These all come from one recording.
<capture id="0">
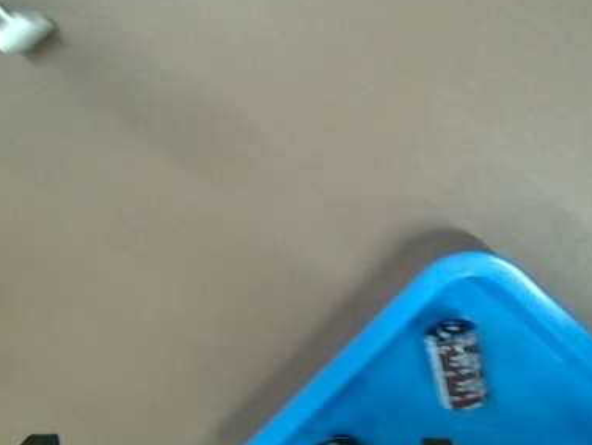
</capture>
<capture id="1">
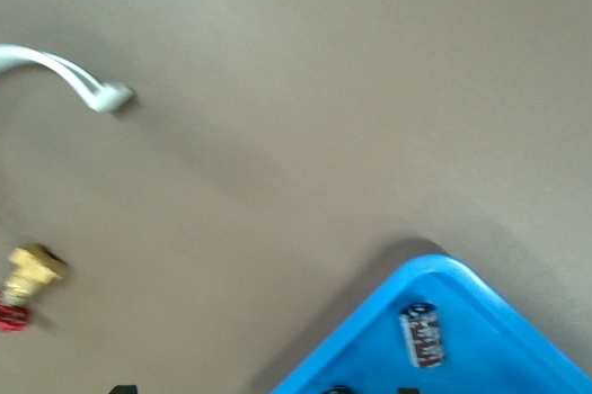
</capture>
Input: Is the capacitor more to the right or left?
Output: right
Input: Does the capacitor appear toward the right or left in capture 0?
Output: right
